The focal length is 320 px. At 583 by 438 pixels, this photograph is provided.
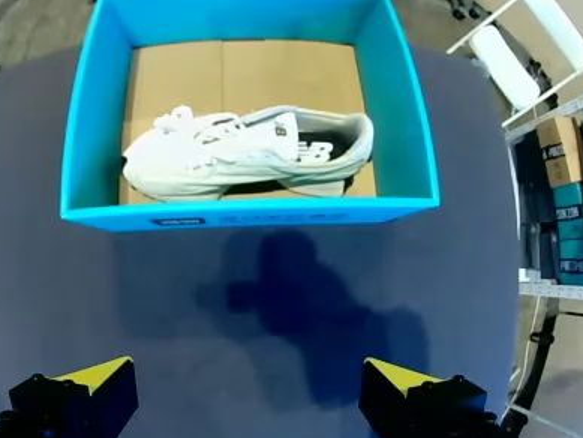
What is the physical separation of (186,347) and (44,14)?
80.96 inches

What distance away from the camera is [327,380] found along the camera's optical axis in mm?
394

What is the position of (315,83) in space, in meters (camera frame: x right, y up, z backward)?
(0.040, 0.204, -0.444)

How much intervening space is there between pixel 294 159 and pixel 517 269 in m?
0.479

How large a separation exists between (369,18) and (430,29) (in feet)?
5.298

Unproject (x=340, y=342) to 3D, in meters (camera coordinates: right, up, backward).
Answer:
(0.071, -0.166, -0.404)

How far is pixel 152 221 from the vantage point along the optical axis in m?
0.306

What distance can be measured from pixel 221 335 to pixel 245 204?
0.668ft

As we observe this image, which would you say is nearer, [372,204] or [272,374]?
[372,204]

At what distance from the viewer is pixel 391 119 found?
1.244 feet

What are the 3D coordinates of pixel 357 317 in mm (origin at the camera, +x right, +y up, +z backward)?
(93, -132, -412)

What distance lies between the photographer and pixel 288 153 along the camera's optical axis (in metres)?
0.307

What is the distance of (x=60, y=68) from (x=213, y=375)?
554mm

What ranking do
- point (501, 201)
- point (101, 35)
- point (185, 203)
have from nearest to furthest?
point (185, 203) → point (101, 35) → point (501, 201)

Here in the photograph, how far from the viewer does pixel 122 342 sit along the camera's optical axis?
1.161 feet

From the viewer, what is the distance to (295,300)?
0.401 meters

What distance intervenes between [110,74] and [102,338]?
0.357m

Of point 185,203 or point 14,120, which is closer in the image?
point 185,203

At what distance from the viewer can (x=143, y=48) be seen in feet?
1.335

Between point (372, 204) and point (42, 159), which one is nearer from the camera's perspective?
point (372, 204)

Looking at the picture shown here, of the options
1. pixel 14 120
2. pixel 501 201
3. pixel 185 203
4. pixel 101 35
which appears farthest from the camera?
pixel 501 201

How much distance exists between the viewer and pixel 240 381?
0.374 meters

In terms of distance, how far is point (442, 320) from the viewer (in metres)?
0.436
